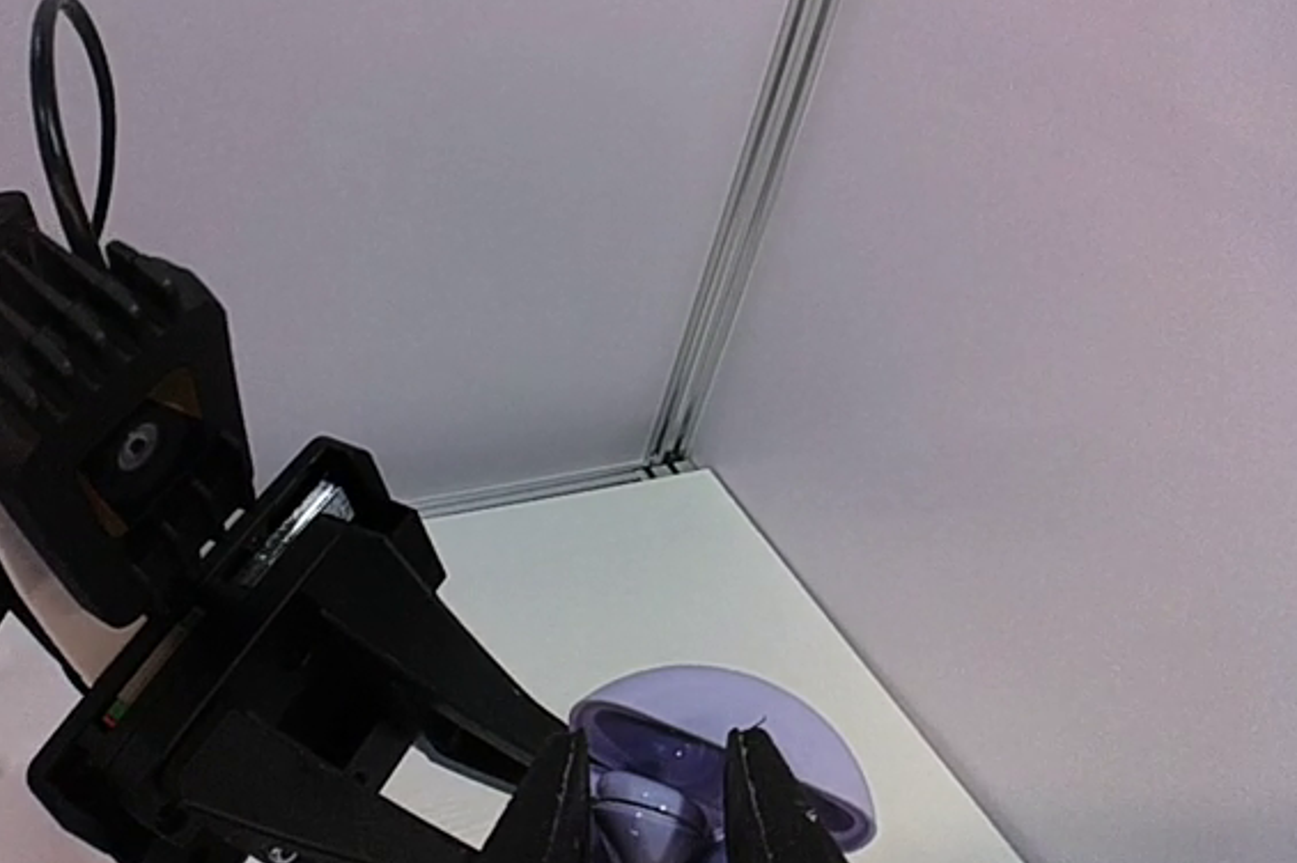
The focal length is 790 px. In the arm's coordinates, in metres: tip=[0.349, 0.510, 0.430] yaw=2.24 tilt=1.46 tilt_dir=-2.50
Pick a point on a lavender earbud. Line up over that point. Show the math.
Lavender earbud: pixel (659, 829)
Going straight down, the gripper lands at: (648, 778)
Gap right in the picture: about 0.002 m
Gap up in the picture: about -0.005 m
Picture right, in the arm's axes = (cos(yaw), sin(yaw)) = (cos(2.24), sin(2.24)) = (-0.620, 0.784)
Picture up, in the arm's axes = (-sin(yaw), cos(yaw)) = (-0.784, -0.620)
Move = gap right * picture right + gap up * picture up = 0.002 * (-0.620, 0.784) + (-0.005) * (-0.784, -0.620) = (0.003, 0.005) m
Goal = tip + move = (0.349, 0.510) + (0.003, 0.005) = (0.352, 0.515) m
Distance to move = sqrt(0.003^2 + 0.005^2) = 0.006 m
Lined up already (within 0.02 m)? 0.006 < 0.02, so yes
